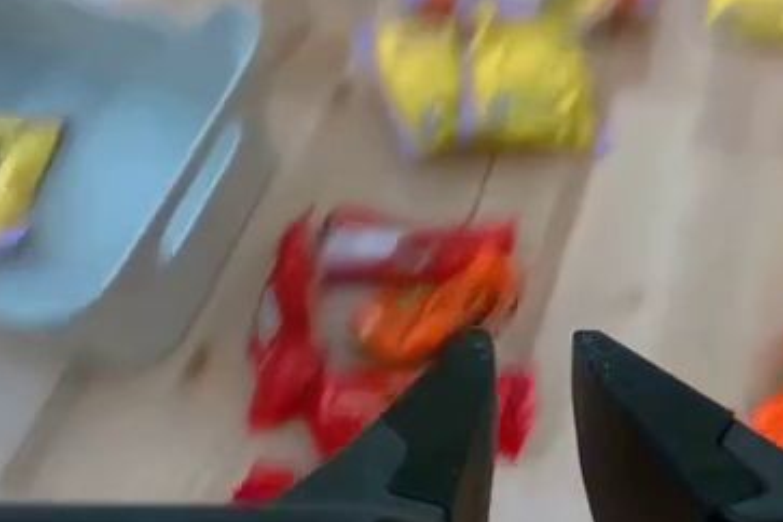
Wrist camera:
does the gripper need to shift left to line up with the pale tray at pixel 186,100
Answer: Yes.
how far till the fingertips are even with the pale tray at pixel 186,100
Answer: 23.2 centimetres along the approach axis.
